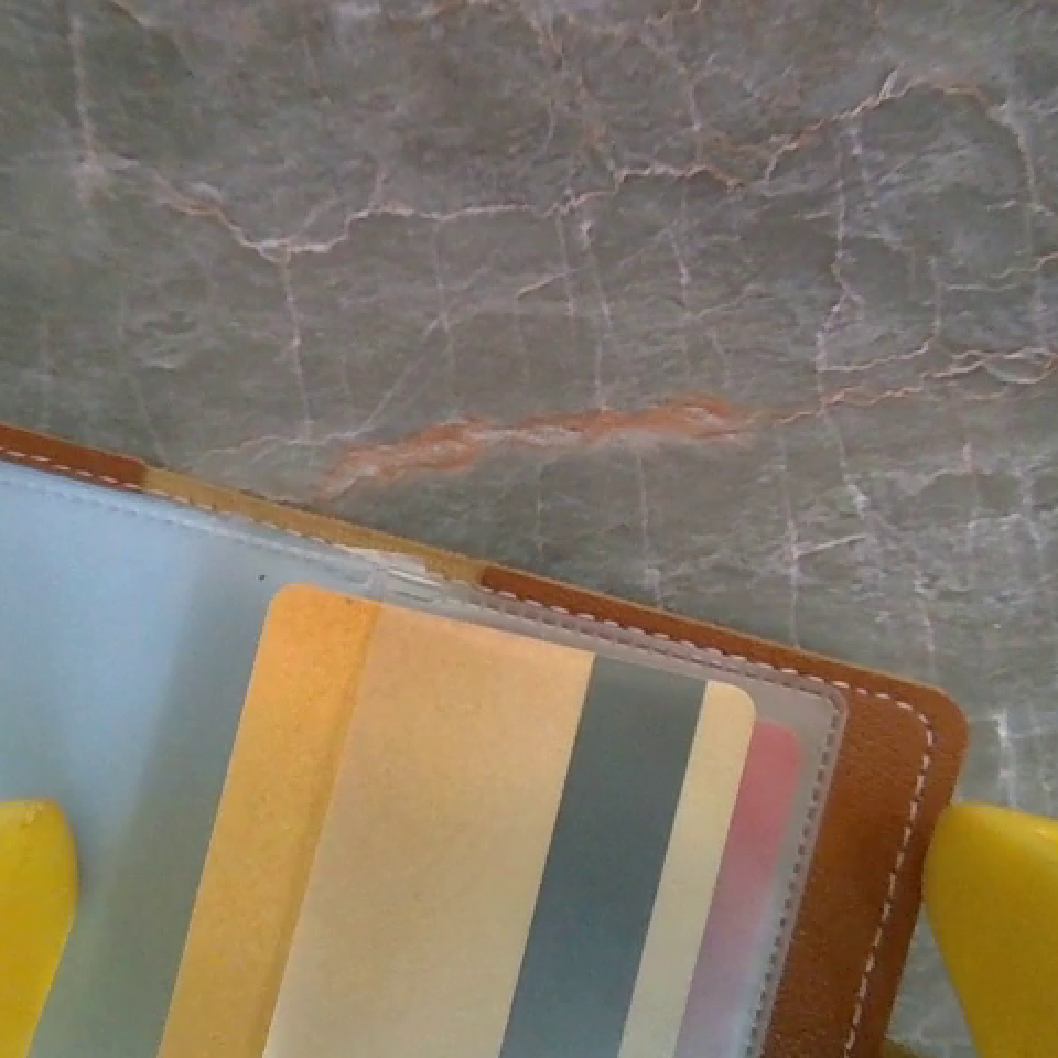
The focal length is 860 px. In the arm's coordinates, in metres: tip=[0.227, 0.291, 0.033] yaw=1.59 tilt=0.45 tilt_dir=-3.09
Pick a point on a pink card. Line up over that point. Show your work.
Pink card: pixel (772, 816)
Spot straight below the gripper: (504, 832)
Gap right in the image ≈ 0.034 m
Gap up in the image ≈ -0.002 m
Image right, in the arm's axes = (cos(yaw), sin(yaw)) = (cos(1.59), sin(1.59)) = (-0.019, 1.000)
Image up, in the arm's axes = (-sin(yaw), cos(yaw)) = (-1.000, -0.019)
Move = gap right * image right + gap up * image up = 0.034 * (-0.019, 1.000) + (-0.002) * (-1.000, -0.019) = (0.001, 0.034) m
Target = tip + move = (0.227, 0.291) + (0.001, 0.034) = (0.228, 0.325) m
Length of the move = sqrt(0.001^2 + 0.034^2) = 0.034 m
Already lined up (within 0.02 m)? 0.034 >= 0.02, so no
